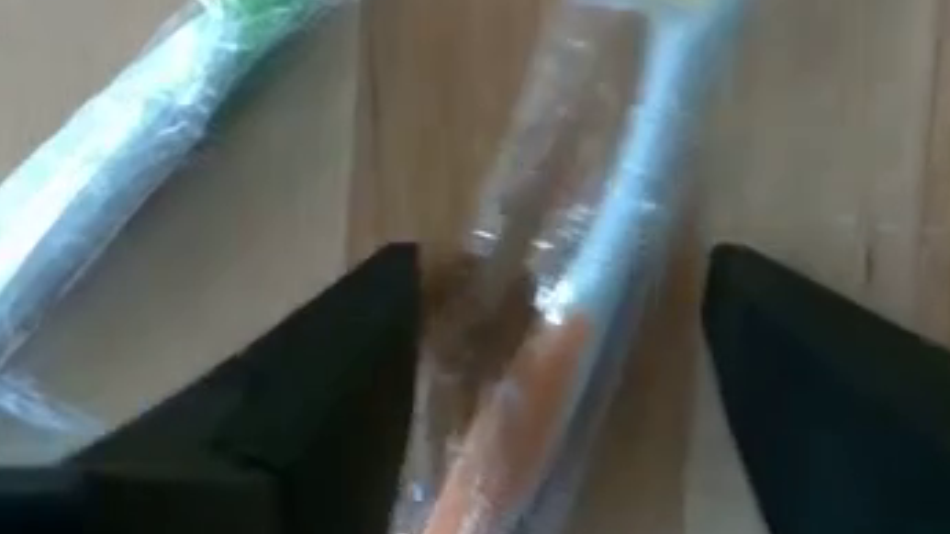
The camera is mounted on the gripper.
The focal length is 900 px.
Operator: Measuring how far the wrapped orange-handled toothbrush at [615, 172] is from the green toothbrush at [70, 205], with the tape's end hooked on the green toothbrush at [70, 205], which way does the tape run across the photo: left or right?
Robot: Right
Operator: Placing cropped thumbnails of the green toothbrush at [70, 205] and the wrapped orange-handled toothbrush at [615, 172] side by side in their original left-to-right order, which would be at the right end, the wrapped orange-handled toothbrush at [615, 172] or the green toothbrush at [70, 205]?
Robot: The wrapped orange-handled toothbrush
